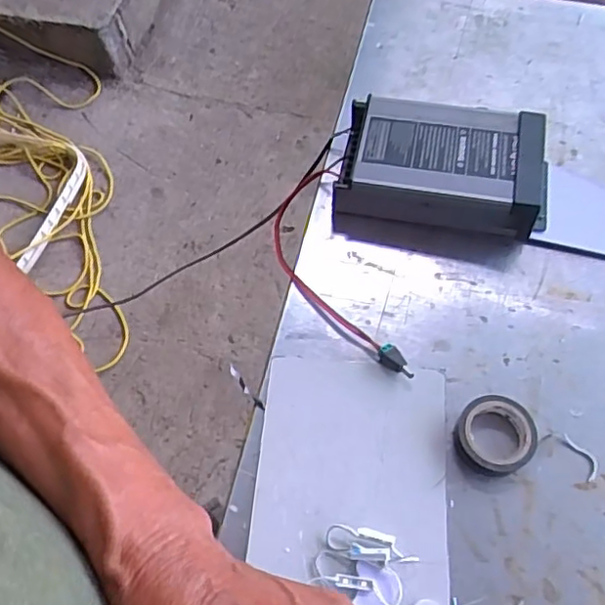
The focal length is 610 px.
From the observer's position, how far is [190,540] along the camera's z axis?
0.26 metres

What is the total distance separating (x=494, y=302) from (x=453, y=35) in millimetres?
342

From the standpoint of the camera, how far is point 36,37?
5.369 feet

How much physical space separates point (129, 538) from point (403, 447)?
0.826 feet

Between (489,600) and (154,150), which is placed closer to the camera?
(489,600)

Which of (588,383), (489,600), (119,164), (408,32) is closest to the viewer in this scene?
(489,600)

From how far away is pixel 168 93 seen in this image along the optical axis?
167.7cm

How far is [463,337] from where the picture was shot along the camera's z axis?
1.666 ft

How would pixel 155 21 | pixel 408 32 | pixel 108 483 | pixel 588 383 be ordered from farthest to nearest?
pixel 155 21, pixel 408 32, pixel 588 383, pixel 108 483

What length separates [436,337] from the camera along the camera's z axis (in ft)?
1.66

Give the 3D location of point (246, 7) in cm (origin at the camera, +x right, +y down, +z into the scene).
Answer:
(-17.1, -90.6, 187.7)

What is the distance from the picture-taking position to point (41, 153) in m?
1.56

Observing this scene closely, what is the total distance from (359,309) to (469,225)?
127mm

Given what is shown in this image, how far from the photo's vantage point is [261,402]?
0.48 meters

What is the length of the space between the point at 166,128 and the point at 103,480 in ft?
4.85

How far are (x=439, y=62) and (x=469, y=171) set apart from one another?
8.14 inches

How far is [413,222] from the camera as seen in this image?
0.55 m

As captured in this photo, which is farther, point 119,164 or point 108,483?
point 119,164

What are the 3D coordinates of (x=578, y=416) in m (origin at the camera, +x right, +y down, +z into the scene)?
(0.213, 0.089, 0.473)

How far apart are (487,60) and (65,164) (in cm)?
120.9

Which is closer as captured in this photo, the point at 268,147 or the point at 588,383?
the point at 588,383

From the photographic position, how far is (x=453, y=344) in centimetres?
50.5

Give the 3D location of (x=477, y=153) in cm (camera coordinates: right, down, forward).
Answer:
(15.4, -13.1, 53.9)
